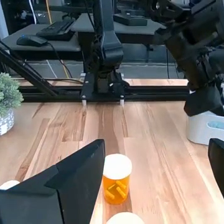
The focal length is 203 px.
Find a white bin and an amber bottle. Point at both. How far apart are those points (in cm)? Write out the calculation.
White bin: at (220, 125), depth ≈ 41.3 cm
Amber bottle: at (116, 181), depth ≈ 28.0 cm
Difference across the image ≈ 20.8 cm
Depth difference = 41.3 − 28.0 = 13.3 cm
Straight-line distance = √(difference across the image² + depth difference²) = √(20.8² + 13.3²) = 24.7 cm
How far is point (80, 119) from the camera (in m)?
0.504
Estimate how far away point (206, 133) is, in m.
0.429
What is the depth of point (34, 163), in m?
0.367
